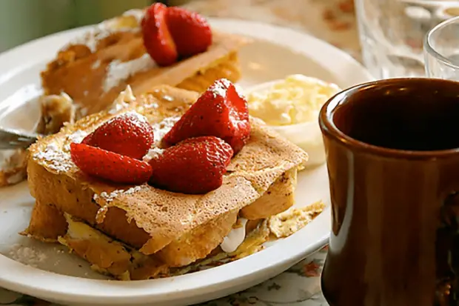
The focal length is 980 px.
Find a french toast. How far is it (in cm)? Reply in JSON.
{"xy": [155, 206], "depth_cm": 40.3}
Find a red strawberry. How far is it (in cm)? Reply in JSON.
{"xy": [215, 117], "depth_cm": 43.0}
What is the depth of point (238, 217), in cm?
42.4
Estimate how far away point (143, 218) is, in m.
0.400
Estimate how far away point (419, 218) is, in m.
0.337
